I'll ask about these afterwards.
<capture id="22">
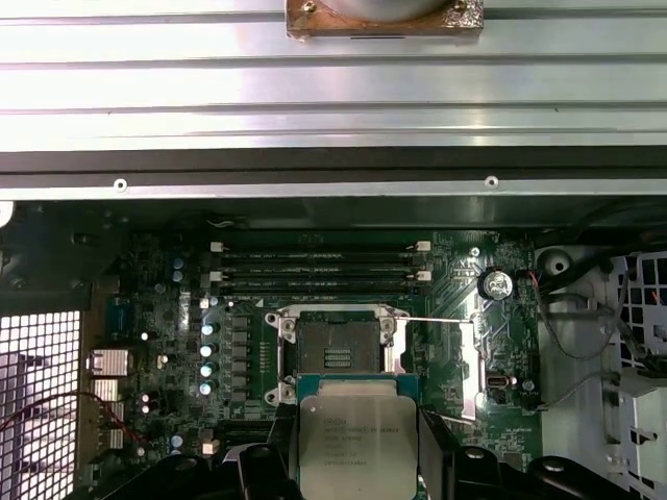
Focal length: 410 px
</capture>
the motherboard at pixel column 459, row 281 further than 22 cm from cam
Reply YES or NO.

YES

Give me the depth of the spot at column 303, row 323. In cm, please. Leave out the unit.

29.2

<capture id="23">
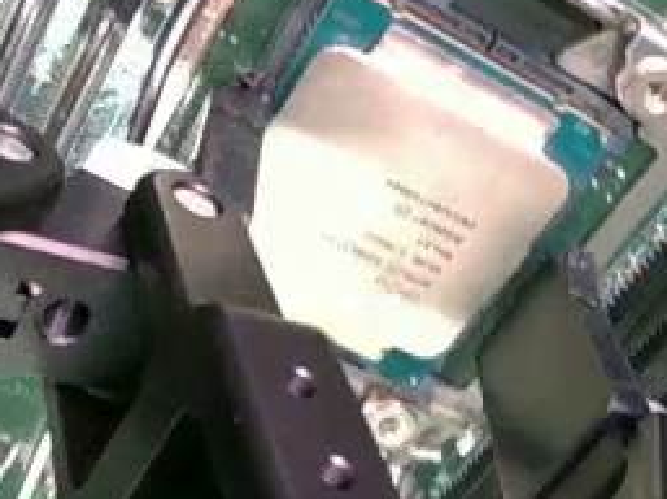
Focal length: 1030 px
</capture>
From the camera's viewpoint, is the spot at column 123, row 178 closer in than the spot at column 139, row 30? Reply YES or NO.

YES

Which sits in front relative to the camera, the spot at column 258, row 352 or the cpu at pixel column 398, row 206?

spot at column 258, row 352

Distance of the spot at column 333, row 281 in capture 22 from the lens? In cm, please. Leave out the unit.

29.5

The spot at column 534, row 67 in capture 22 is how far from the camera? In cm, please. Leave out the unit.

32.5

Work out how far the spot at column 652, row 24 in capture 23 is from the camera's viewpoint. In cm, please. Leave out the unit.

14.1

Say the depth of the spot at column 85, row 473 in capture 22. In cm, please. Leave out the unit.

26.2

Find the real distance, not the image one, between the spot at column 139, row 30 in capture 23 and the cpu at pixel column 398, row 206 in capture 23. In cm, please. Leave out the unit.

4.4

